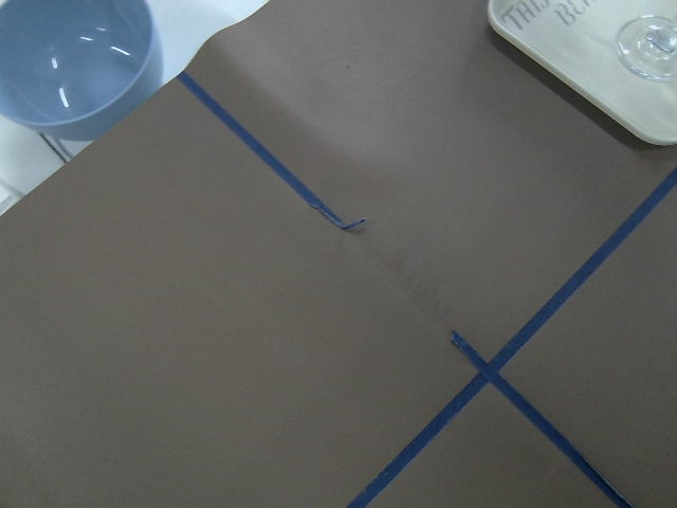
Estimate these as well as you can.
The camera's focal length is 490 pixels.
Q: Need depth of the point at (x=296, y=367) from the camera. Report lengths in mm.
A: I'd say 395 mm.
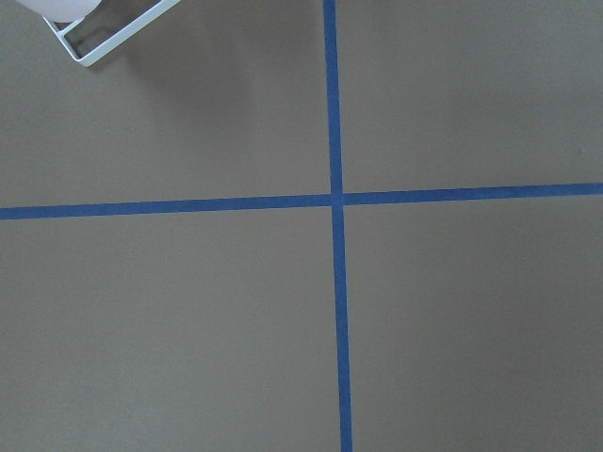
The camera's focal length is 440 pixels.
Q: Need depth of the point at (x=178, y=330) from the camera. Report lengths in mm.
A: I'd say 370 mm.
